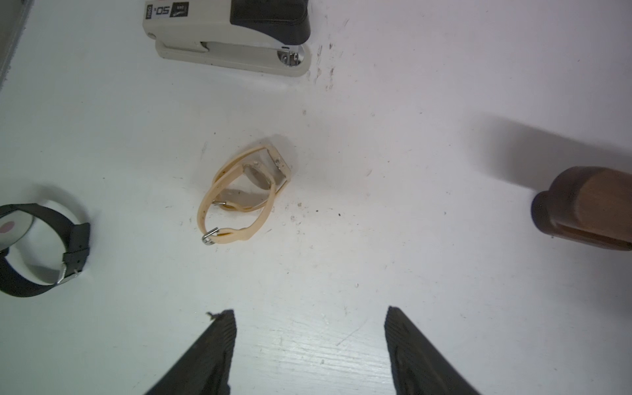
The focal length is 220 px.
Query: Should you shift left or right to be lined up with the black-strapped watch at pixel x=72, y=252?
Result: The answer is left.
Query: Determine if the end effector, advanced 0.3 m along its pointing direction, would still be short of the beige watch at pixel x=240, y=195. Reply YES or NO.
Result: NO
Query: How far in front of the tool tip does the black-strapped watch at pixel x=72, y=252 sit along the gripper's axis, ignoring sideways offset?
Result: 8.0 cm along the approach axis.
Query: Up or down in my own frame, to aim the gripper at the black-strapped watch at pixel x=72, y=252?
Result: It's down in the gripper's frame.
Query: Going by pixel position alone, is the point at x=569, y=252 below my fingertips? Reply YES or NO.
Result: NO.
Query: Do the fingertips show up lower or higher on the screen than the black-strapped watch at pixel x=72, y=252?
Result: The fingertips are lower in the image.
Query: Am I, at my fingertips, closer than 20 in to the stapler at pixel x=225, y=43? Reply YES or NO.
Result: YES
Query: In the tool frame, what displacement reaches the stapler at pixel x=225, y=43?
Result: Shift 8.6 cm left, 11.4 cm up and 19.8 cm forward.
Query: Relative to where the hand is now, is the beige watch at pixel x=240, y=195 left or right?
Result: Left!
